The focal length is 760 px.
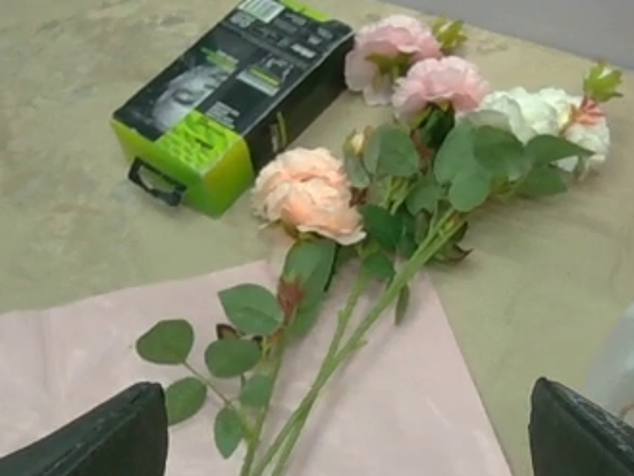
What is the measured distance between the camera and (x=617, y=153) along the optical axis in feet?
1.946

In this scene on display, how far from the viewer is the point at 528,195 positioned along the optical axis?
571mm

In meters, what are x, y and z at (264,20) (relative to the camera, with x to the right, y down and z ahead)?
(-0.041, -0.173, 0.629)

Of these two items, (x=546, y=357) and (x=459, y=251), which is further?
(x=459, y=251)

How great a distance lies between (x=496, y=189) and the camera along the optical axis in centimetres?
53.8

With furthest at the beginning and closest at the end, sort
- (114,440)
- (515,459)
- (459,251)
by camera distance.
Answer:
(459,251) > (515,459) > (114,440)

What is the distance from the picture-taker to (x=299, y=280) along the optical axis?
1.650ft

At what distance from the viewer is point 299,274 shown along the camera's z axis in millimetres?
505

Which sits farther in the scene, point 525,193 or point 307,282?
point 525,193

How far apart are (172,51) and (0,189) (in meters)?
0.193

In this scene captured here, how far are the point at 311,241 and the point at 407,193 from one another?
0.086 meters

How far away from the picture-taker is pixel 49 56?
0.706 meters

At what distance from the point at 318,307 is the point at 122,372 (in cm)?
14.1

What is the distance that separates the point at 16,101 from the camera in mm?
677

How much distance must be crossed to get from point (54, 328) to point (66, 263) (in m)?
0.057

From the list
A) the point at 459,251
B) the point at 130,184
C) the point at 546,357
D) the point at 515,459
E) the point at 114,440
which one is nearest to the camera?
the point at 114,440

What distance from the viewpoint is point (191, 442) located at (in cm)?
48.6

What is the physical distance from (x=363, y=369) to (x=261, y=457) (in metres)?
0.090

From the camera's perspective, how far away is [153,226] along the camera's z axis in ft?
1.933

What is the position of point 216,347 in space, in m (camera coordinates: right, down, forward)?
(-0.062, 0.069, 0.475)

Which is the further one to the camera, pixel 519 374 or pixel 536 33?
pixel 536 33

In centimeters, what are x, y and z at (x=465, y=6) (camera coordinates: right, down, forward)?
(13.0, -20.1, 67.6)

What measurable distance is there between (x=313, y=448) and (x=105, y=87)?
0.376 meters
